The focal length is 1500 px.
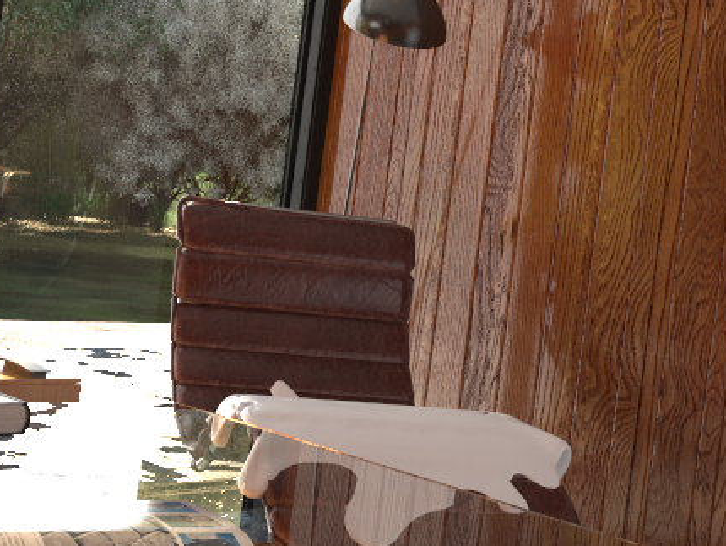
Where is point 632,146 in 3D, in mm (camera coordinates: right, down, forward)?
(644, -303, 3552)

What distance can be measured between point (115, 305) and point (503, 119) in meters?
1.12

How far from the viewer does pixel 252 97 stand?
4163 mm

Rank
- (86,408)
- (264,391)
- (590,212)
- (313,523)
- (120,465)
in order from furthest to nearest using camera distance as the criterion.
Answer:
(590,212)
(264,391)
(86,408)
(120,465)
(313,523)

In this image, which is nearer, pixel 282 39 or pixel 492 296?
pixel 492 296

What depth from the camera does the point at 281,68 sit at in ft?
13.9

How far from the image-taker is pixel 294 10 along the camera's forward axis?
4.23 metres

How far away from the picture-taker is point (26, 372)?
6.54 feet

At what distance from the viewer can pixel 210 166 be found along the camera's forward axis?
4090mm

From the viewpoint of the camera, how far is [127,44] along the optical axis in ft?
12.6

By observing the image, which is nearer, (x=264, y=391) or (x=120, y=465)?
(x=120, y=465)

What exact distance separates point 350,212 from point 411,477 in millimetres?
2446

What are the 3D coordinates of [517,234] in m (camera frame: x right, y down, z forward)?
(0.39, -0.10, 3.79)

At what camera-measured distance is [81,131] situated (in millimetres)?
3783

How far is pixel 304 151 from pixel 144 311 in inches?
26.0

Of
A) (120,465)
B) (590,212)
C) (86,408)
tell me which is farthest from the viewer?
(590,212)

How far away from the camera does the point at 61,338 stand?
3830 millimetres

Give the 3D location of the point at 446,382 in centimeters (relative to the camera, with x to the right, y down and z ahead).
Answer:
(22, 28, 394)

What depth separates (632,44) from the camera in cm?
356

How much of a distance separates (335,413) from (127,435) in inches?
37.4

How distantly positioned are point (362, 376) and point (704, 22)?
3.75 ft

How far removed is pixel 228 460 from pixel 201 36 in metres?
2.41
